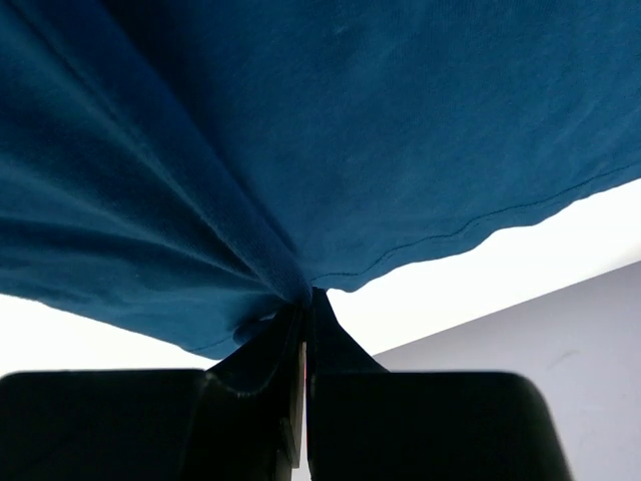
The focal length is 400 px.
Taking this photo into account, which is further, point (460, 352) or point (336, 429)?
point (460, 352)

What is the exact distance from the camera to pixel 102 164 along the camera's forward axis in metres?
0.100

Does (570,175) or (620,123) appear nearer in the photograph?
(620,123)

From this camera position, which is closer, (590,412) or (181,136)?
(181,136)

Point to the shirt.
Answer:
(250,241)

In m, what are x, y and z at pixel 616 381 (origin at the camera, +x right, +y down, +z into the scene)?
(0.325, 0.153, 0.433)

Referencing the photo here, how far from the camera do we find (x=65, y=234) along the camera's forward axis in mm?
123

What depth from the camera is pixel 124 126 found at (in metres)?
0.090

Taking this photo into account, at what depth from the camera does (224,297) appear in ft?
0.531

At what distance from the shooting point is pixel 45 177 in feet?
0.318

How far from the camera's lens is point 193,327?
0.620 ft

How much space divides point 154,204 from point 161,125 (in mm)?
29

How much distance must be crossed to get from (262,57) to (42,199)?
0.072 meters

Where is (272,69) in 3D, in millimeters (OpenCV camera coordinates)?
(-12, -41, 93)

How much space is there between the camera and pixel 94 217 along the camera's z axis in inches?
4.64

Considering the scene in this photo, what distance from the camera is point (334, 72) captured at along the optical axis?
0.097m

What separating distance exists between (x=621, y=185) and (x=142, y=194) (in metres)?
0.259
